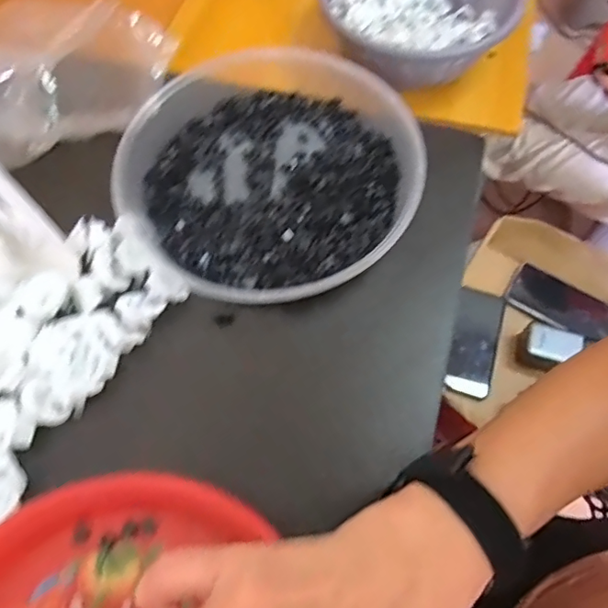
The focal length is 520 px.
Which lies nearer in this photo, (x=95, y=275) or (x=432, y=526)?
(x=432, y=526)

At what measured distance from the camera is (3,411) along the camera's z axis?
13.20 inches

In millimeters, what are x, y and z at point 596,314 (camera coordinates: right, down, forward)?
(453, 15, 794)

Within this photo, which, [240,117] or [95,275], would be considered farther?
[240,117]

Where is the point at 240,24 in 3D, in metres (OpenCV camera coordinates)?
(-0.112, -0.491, 0.878)

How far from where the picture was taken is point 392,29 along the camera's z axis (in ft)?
2.407

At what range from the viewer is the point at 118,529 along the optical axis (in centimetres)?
32.7

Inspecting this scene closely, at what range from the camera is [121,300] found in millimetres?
370

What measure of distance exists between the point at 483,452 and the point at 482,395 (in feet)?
1.679

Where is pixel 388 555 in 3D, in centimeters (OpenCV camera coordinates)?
(3.6, 10.6, 22.5)

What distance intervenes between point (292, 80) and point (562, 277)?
1.899ft

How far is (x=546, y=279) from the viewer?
809mm

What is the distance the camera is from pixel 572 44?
1.581 metres

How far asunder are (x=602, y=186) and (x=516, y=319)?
0.326 m

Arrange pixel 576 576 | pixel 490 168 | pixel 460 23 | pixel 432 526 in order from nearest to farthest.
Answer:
pixel 432 526, pixel 576 576, pixel 460 23, pixel 490 168

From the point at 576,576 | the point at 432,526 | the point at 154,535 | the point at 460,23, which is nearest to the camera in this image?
the point at 432,526

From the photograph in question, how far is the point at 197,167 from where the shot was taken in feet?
1.398

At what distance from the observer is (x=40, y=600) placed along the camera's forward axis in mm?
312

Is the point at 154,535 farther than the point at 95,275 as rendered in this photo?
No

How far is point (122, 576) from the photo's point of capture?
316 millimetres

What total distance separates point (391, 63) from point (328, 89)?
335mm

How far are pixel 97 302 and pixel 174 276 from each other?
5.9 centimetres

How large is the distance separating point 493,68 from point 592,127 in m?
0.328
